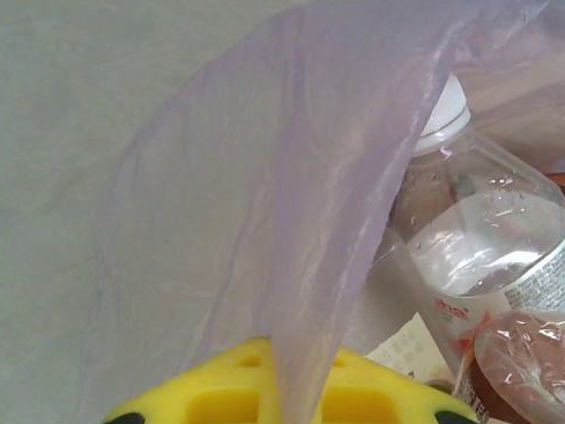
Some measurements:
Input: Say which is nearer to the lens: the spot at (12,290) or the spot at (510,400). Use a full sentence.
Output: In the comparison between the spot at (12,290) and the spot at (510,400), the closer to the camera is the spot at (510,400).
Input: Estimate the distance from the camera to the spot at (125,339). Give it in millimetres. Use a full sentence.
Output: From where the picture was taken, the spot at (125,339) is about 344 mm away.
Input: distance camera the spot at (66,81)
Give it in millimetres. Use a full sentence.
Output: Seen from the camera, the spot at (66,81) lies at a depth of 365 mm.
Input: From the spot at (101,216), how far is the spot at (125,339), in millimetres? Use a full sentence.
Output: Measured in 3D, the distance from the spot at (101,216) to the spot at (125,339) is 96 mm.
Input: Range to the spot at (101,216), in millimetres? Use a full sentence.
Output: The depth of the spot at (101,216) is 357 mm.
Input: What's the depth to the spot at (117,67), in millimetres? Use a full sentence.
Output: Along the camera's viewing axis, the spot at (117,67) is 390 mm out.
